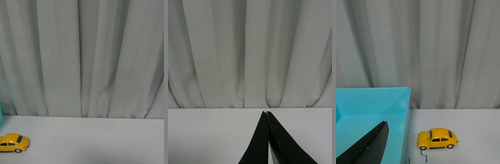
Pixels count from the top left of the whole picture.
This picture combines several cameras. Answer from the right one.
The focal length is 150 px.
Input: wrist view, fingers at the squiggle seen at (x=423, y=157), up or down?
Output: Down, as the camera sees it.
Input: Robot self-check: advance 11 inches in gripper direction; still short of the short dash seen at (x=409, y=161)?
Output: nope
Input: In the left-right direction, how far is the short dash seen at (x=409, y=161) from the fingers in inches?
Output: Roughly 2.5 inches to the left.
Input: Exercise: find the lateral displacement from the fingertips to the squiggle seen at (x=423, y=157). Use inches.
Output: My estimate is 1.2 inches to the left.
